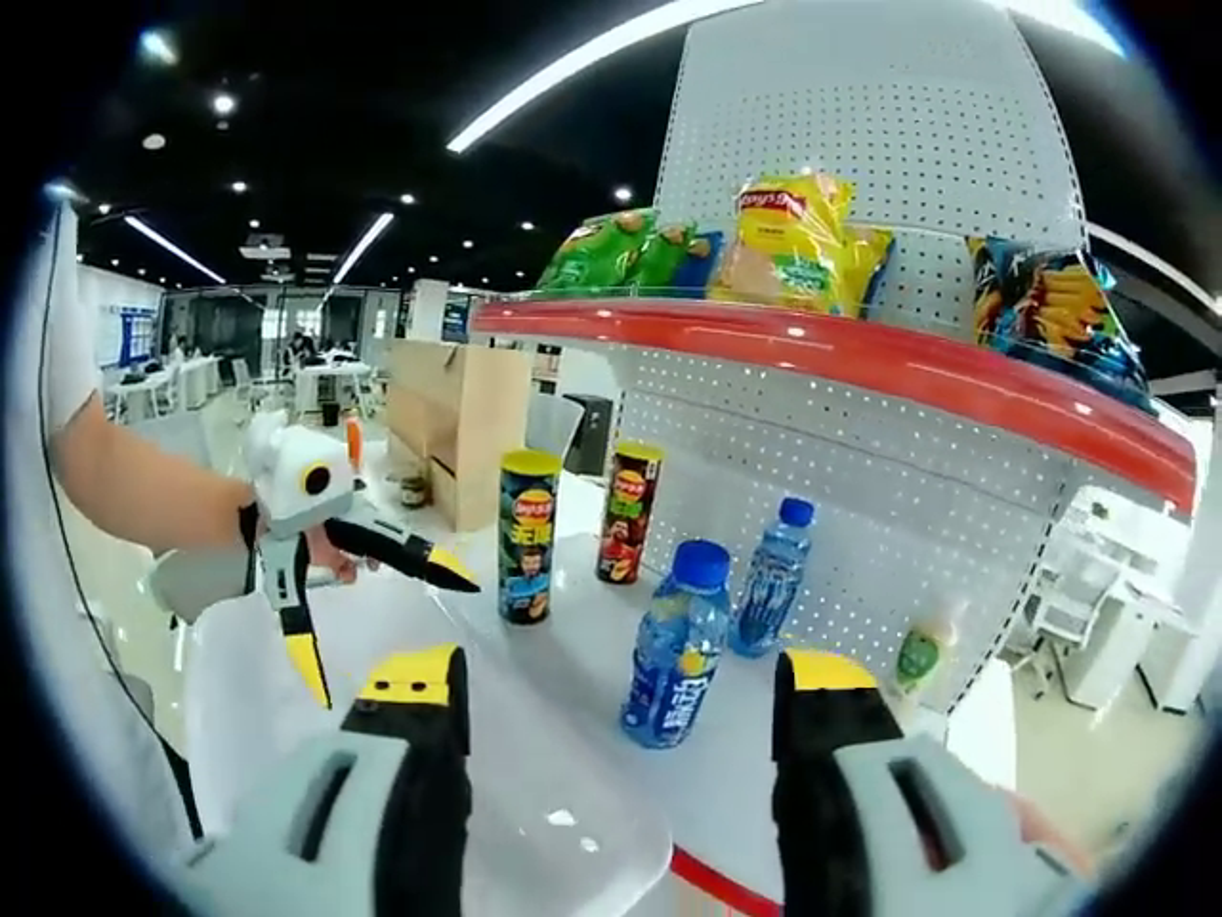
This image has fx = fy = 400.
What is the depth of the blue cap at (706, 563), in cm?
28.4
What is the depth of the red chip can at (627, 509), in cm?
59.4
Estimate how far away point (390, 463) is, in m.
1.365
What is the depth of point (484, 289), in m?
6.490
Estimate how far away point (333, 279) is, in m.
4.896
